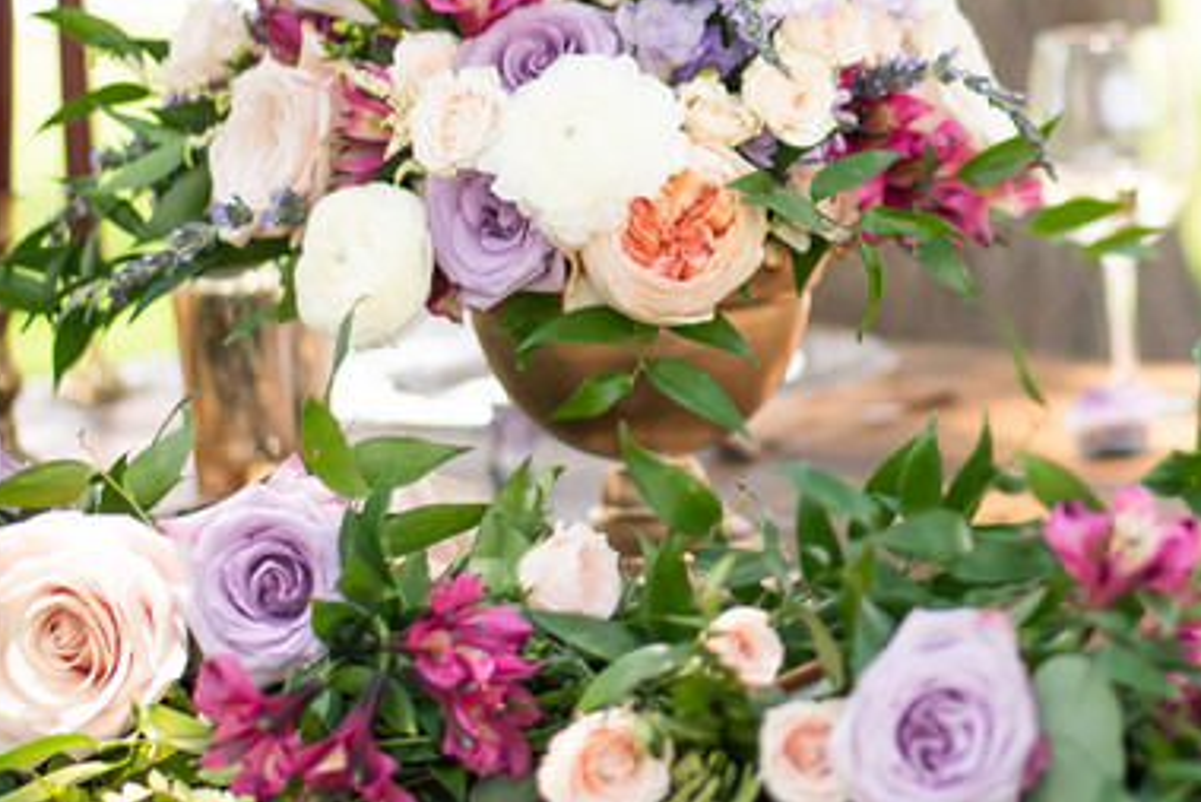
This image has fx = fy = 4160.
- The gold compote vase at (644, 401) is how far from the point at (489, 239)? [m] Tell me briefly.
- 0.11 metres or so.
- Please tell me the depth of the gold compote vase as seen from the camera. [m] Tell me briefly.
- Estimated at 1.38 metres.
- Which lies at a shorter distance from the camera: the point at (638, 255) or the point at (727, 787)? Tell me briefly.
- The point at (727, 787) is the nearer one.
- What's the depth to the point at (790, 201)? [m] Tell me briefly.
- Roughly 1.31 metres.
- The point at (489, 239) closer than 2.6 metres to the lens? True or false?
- true
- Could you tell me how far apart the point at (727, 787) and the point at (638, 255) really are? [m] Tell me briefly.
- My estimate is 0.23 metres.
